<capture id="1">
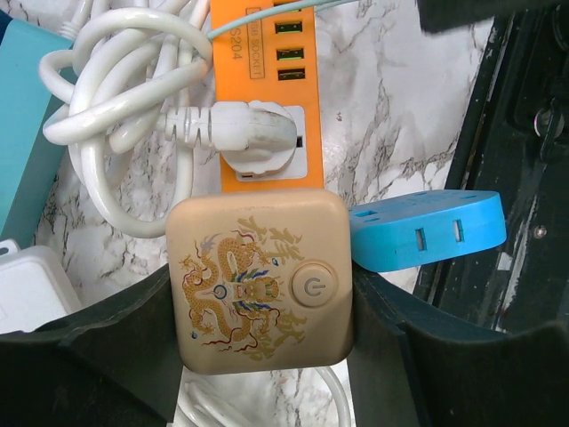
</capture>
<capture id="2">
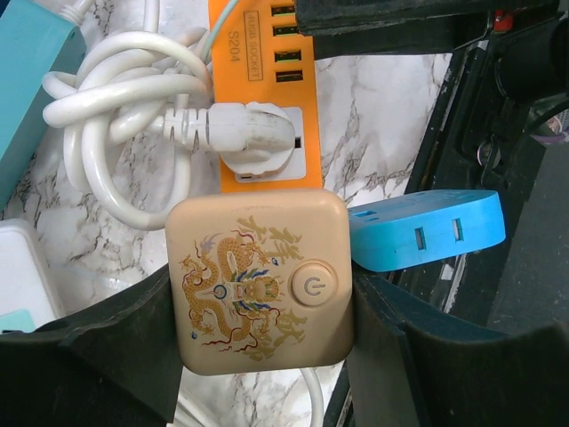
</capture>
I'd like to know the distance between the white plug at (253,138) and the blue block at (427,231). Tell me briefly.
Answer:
Around 72 millimeters.
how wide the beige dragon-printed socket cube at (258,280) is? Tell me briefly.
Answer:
roughly 54 millimeters
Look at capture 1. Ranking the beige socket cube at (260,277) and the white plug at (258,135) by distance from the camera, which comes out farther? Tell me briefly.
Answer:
The white plug, by depth.
